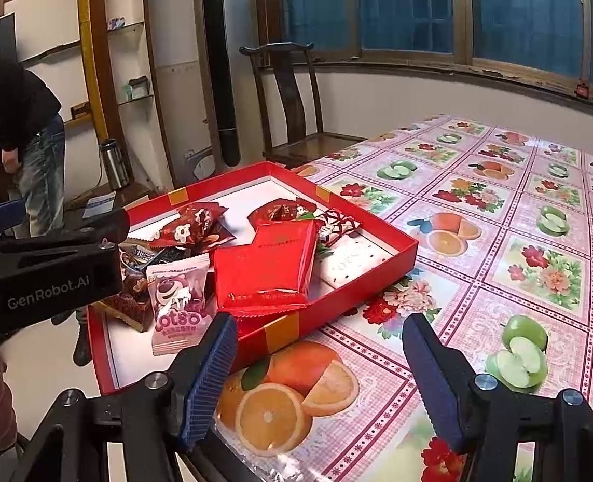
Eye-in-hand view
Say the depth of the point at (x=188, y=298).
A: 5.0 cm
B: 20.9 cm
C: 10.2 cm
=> B: 20.9 cm
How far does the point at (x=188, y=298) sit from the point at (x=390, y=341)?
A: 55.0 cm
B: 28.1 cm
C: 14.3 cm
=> C: 14.3 cm
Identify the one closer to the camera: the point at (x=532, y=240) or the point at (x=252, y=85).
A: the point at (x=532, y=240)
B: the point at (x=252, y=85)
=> A: the point at (x=532, y=240)
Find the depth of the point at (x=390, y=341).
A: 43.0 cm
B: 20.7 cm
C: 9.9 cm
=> B: 20.7 cm
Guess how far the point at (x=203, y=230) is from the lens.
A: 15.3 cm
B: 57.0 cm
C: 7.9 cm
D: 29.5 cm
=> D: 29.5 cm
